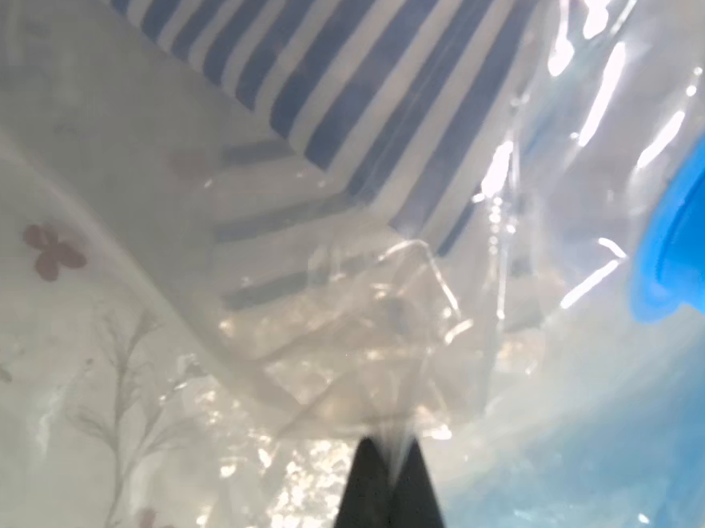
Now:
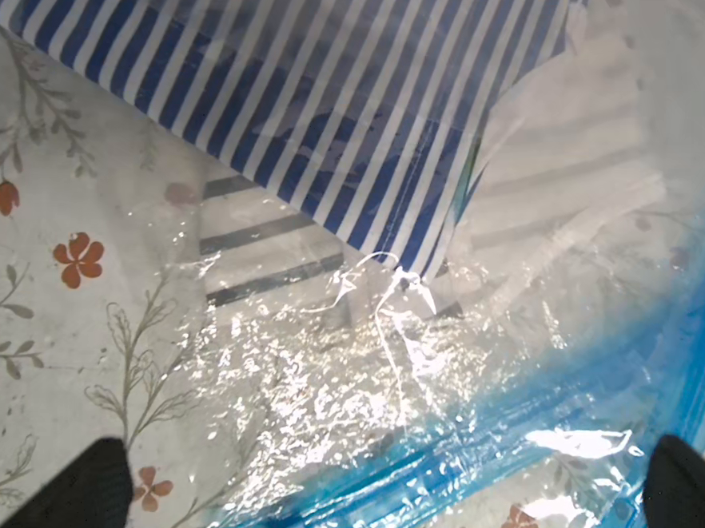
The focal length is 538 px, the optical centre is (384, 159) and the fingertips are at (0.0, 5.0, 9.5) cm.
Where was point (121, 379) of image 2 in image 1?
[112, 398]
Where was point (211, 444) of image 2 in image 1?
[226, 482]
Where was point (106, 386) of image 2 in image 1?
[93, 407]
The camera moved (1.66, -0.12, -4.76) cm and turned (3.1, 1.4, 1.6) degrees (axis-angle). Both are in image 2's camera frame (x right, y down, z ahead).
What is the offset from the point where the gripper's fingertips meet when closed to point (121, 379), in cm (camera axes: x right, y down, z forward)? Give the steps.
Match in image 1: (112, 398)
Lens distortion: small
Without the rotation = (112, 398) rotated by (-3.1, -1.4, -1.6) degrees = (95, 445)
Disparity in y = 445 − 379 = 66 px
Pixels from centre = 445 − 159 = 286 px
Depth = (focal length × move down − pixels from centre × move ahead) / disparity = (538 × (-0.12) − 286 × (-4.76)) / 66 = (-64.56 − (-1361.36)) / 66 = 1296.8 / 66 = 19.6 cm
Right of the camera ≈ -9.6 cm
Down from the camera ≈ 7.5 cm
From the fingertips = (right, down, depth) − fingertips = (-9.6, 7.5, 19.6) − (0.0, 5.0, 9.5) = (-9.6, 2.5, 10.1) cm
Would the fingertips close on that exact spot? no
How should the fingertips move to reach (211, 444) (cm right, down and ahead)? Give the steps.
Match in image 1: (226, 482)
Lens distortion: small
Without the rotation = (226, 482) rotated by (-3.1, -1.4, -1.6) degrees = (216, 530)
Disparity in y = 530 − 444 = 86 px
Pixels from centre = 530 − 159 = 371 px
Depth = (focal length × move down − pixels from centre × move ahead) / disparity = (538 × (-0.12) − 371 × (-4.76)) / 86 = (-64.56 − (-1765.96)) / 86 = 1701.4 / 86 = 19.8 cm
Right of the camera ≈ -6.4 cm
Down from the camera ≈ 9.9 cm
From the fingertips = (right, down, depth) − fingertips = (-6.4, 9.9, 19.8) − (0.0, 5.0, 9.5) = (-6.4, 4.9, 10.3) cm
Would the fingertips close on that exact spot? no
